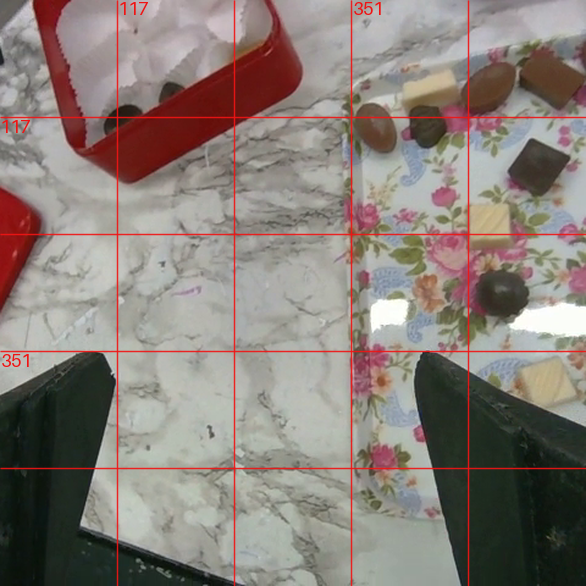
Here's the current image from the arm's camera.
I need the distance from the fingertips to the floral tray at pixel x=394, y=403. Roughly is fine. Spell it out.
eight inches

